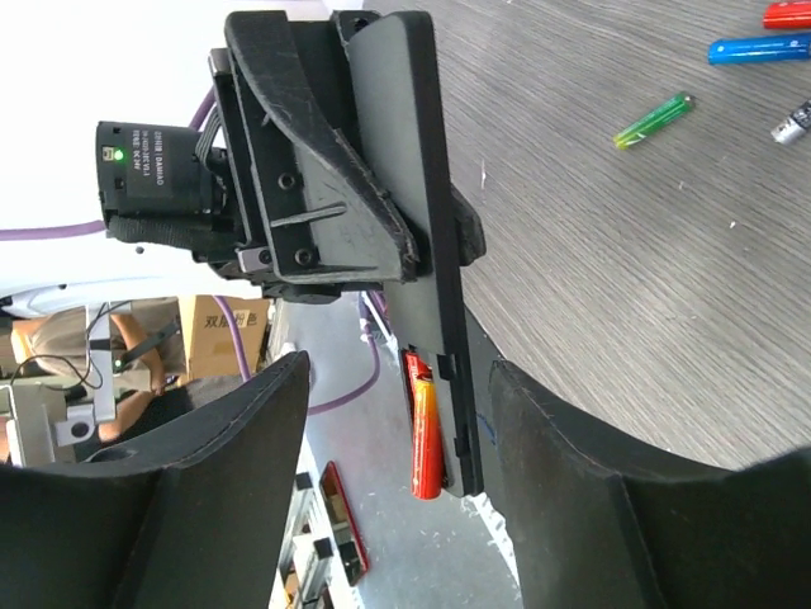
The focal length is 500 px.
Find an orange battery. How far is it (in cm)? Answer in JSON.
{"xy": [426, 459], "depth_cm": 16.4}
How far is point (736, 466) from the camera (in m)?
0.241
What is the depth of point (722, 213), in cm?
24.0
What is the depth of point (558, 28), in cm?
32.2
